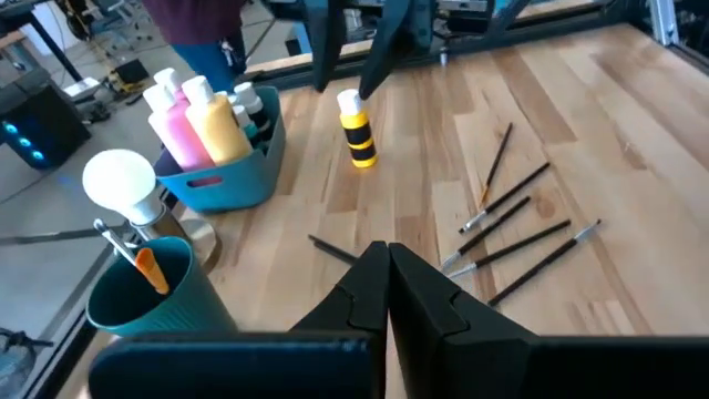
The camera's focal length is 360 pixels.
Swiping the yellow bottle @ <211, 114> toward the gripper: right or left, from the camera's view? right
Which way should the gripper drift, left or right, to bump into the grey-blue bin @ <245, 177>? left
